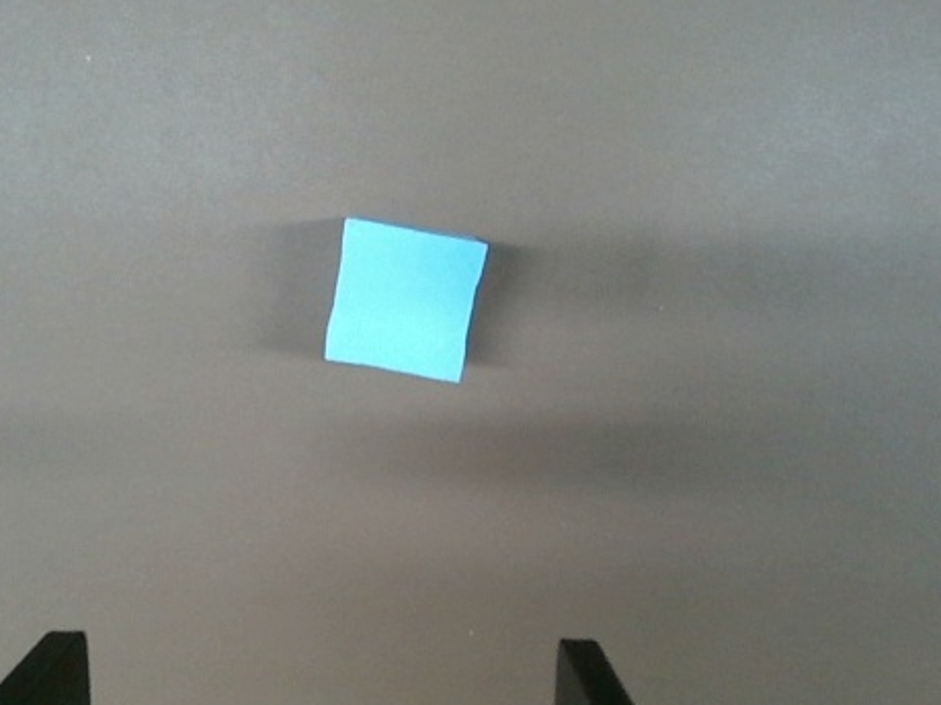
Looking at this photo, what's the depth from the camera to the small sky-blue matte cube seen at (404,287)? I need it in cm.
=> 33.2 cm
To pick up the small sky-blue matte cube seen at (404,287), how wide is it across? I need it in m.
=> 0.057 m
